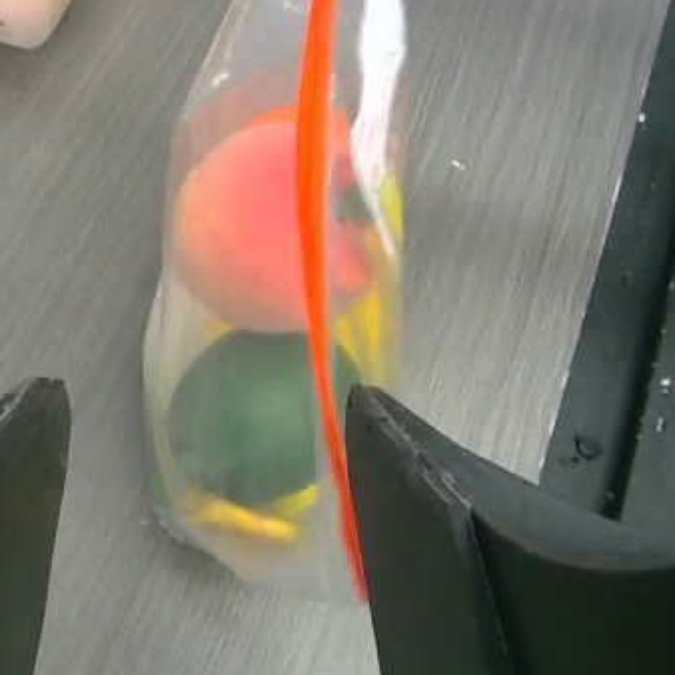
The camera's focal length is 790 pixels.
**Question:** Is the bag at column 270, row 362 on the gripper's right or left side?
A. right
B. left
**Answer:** A.

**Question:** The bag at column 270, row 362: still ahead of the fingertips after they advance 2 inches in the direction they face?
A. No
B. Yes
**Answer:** B.

